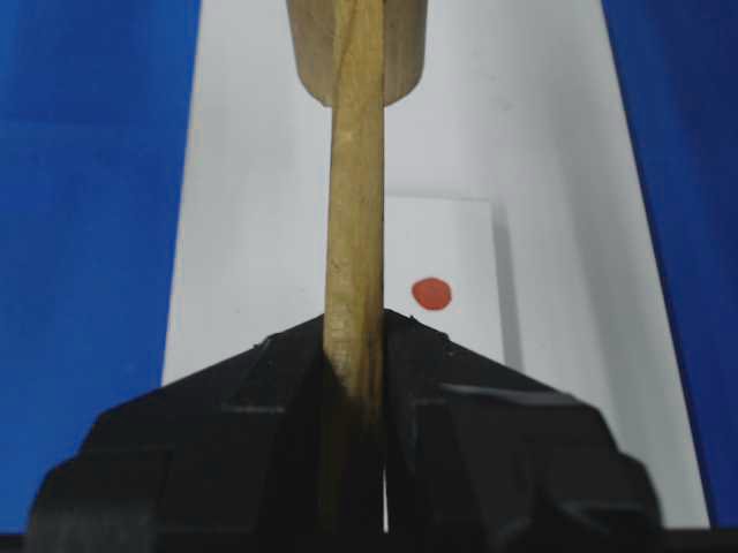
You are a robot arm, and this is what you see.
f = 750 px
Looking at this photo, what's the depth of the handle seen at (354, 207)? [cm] 12.3
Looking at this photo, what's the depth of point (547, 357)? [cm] 34.1
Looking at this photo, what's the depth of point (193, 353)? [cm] 32.6
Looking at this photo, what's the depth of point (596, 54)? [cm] 42.3
